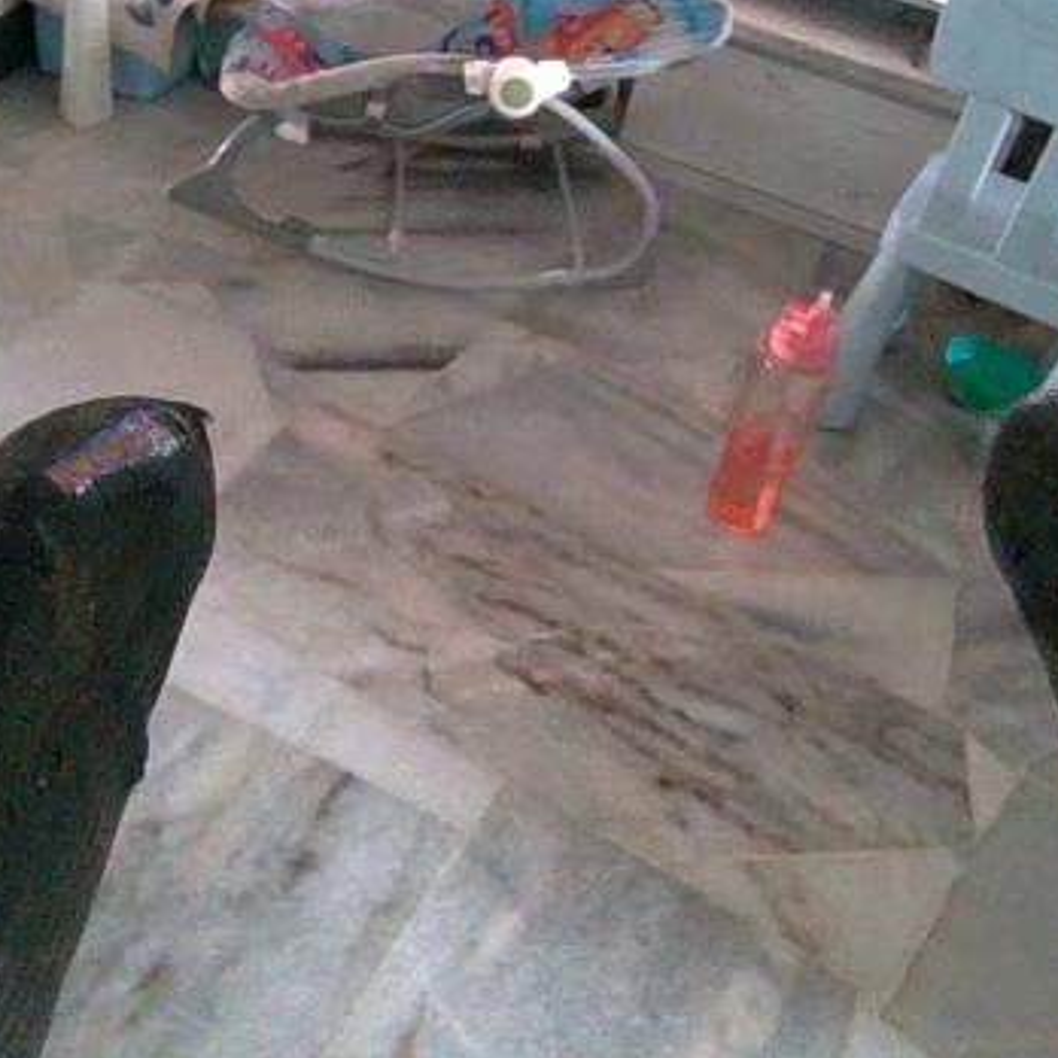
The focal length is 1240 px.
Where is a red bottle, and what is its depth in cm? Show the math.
Pixel: (767, 418)
Edge pixels: (736, 398), (809, 422)
Span in pixels = √((809 − 736)² + (422 − 398)²) = 77 px
Actual span ≈ 7.5 cm
Distance = focal length × actual span / span in pixels = 1240 × 7.5 / 77 = 120.8 cm
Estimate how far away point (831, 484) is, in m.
1.406
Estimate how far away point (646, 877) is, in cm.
95.8
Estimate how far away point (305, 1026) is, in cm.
82.3
